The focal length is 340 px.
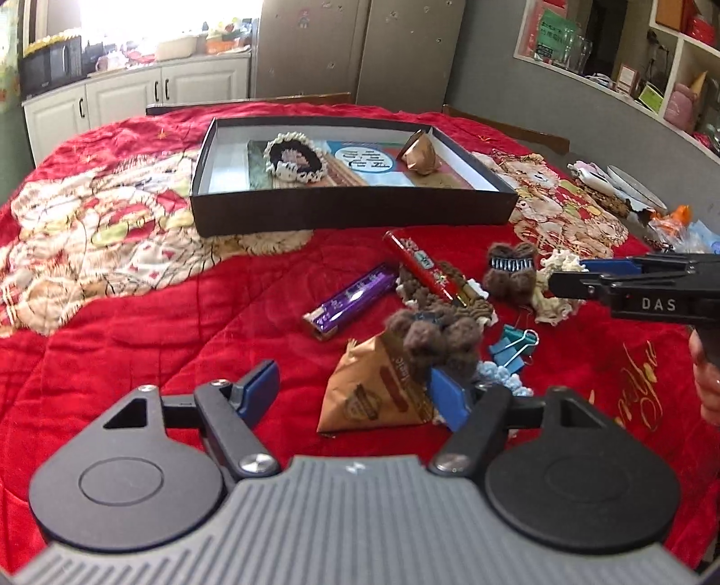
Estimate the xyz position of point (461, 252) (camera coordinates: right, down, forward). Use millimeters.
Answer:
(94, -30, 289)

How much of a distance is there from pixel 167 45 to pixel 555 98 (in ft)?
5.854

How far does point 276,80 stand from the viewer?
3.828ft

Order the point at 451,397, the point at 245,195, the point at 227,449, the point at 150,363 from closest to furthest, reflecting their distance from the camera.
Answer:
the point at 227,449 → the point at 451,397 → the point at 150,363 → the point at 245,195

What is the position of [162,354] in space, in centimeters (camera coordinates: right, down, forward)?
(-11.4, 4.0, 17.1)

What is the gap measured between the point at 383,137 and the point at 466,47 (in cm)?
135.5

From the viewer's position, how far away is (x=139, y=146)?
376 millimetres

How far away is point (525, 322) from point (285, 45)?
1.358 m

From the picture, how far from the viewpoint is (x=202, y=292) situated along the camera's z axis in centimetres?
21.1

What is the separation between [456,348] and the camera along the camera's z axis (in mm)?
161

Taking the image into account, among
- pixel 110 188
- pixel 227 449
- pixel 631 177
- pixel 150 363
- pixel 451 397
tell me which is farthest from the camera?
pixel 631 177

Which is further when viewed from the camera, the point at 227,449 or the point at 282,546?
the point at 227,449

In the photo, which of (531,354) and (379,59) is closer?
(531,354)

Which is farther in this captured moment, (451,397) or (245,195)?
(245,195)

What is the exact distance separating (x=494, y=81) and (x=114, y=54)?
6.287 feet

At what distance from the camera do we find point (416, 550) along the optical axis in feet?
0.125

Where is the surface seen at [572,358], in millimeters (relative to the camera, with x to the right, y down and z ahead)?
(162, 55, 211)

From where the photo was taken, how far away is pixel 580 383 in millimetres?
192

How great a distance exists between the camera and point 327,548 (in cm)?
3.8

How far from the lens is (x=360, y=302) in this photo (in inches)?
8.47

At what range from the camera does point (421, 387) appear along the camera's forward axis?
0.159m

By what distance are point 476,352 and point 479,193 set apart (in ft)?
0.625

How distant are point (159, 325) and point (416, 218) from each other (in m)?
0.232
